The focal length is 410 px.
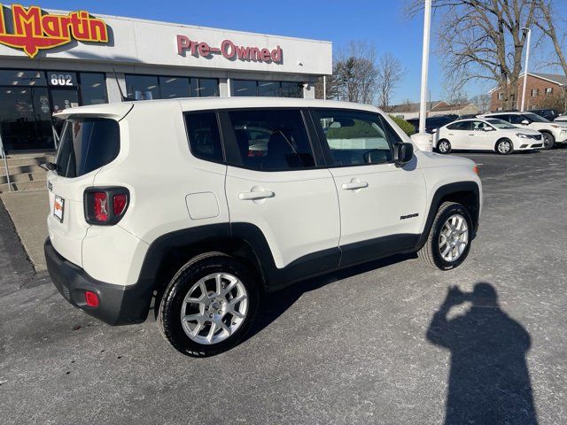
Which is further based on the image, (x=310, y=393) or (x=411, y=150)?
(x=411, y=150)

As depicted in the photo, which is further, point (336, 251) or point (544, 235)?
point (544, 235)

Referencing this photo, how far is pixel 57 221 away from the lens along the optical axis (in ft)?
9.98

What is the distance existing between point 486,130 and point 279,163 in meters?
16.1

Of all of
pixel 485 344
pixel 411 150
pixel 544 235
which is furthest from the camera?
pixel 544 235

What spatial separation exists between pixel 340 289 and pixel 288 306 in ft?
2.02

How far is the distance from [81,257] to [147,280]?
47cm

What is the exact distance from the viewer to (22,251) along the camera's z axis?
5508mm

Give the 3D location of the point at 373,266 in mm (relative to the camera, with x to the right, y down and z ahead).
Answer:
(1008, 611, 4605)

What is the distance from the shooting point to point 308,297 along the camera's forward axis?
3.90m

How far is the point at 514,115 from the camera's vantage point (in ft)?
62.5

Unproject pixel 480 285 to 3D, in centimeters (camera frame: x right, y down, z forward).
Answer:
(193, 72, 403)

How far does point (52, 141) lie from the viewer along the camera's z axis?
544 inches

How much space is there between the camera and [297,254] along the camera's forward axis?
3.23m

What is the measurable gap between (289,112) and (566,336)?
8.82ft

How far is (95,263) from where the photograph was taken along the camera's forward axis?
260cm

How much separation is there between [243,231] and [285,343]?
93 cm

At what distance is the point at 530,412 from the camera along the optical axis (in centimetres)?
228

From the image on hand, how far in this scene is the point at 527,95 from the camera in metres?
71.2

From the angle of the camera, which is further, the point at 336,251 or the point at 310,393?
the point at 336,251

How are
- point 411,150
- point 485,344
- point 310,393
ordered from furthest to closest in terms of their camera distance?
1. point 411,150
2. point 485,344
3. point 310,393

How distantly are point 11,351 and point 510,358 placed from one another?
3.63m

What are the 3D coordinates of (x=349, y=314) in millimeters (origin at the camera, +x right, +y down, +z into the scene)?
(564, 874, 3508)
